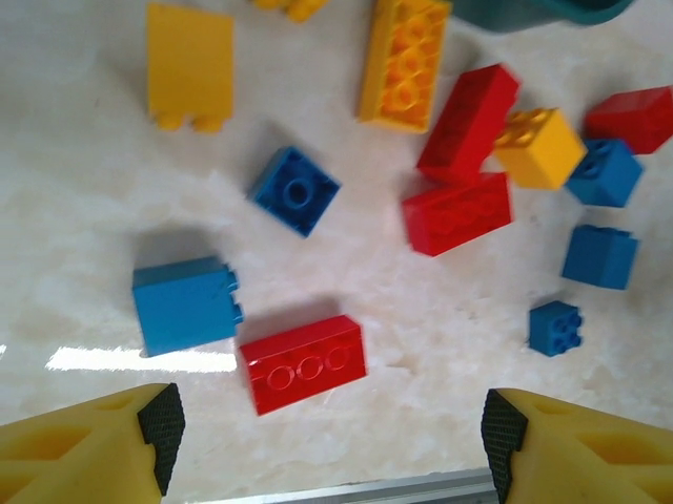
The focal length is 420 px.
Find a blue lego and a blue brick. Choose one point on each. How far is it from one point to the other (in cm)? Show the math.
Blue lego: at (187, 309), depth: about 17.4 cm
Blue brick: at (604, 181), depth: about 26.8 cm
Gap in the image plane: about 25.0 cm
Depth gap = 26.8 - 17.4 = 9.4 cm
Straight-line distance = sqrt(gap in the image plane^2 + depth gap^2) = sqrt(25.0^2 + 9.4^2) = 26.7 cm
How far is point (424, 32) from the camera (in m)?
0.204
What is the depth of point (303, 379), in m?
0.215
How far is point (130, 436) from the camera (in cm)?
7.2
